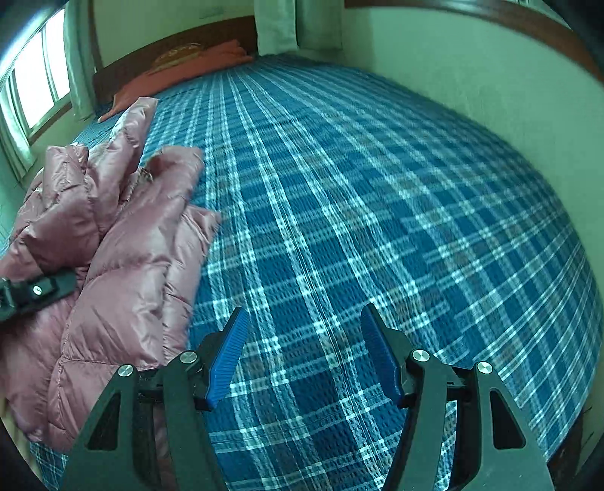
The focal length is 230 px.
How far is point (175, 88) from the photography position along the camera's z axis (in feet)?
2.383

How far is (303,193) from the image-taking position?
0.203 meters

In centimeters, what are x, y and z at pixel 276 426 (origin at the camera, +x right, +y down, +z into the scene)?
(-1.4, 9.3, 9.9)

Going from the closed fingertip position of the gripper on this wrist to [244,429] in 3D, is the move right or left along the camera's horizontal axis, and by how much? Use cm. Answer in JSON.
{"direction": "left", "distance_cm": 3.4}

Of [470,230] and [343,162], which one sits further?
[343,162]

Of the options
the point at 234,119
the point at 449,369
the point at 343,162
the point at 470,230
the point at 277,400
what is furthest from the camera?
the point at 234,119

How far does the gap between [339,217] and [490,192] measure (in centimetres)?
19.8

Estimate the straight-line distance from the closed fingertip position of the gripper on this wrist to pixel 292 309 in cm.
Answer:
1.4

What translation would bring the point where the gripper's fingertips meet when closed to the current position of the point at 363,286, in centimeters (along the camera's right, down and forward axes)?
(3.8, -1.5, 1.8)

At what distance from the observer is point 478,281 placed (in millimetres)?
140

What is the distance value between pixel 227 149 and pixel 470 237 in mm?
292

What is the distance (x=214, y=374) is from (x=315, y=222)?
0.137 m

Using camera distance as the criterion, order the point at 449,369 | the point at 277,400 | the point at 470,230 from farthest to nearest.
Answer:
the point at 470,230
the point at 277,400
the point at 449,369

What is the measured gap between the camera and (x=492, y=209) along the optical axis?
184 millimetres

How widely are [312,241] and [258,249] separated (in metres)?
0.040

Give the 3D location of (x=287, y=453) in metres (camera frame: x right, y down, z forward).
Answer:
(-0.008, 0.106, 0.089)

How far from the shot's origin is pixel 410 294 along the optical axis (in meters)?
0.141

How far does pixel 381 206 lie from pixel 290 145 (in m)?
0.141

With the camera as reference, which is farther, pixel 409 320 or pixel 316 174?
pixel 316 174

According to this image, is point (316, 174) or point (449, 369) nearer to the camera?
point (449, 369)

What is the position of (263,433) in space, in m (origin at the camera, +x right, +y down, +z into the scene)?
(-0.022, 0.097, 0.097)

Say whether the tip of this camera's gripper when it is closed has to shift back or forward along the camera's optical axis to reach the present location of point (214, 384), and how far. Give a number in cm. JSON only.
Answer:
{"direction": "back", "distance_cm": 6.5}

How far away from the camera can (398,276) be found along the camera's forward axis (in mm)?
149

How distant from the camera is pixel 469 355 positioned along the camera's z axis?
0.362 ft

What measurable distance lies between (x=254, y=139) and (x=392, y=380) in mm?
302

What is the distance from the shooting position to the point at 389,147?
251mm

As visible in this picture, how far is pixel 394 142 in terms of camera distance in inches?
10.19
